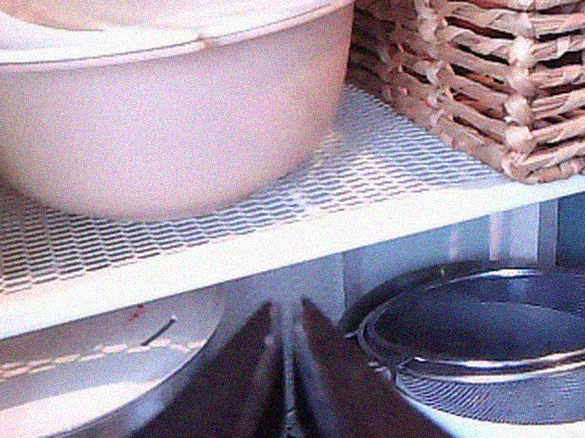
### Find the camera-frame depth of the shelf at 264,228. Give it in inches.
17.0

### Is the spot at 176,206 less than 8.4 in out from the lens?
No

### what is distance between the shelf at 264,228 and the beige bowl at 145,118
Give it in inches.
3.9

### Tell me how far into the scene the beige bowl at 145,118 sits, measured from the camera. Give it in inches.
14.2

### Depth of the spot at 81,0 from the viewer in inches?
14.0

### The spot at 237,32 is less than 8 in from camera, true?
No

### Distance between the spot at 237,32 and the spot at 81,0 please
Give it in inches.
2.9

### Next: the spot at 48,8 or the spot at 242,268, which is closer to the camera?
spot at 48,8

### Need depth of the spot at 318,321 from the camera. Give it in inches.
4.9

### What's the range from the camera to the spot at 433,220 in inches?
17.4

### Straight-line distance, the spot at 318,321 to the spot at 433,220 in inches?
12.9

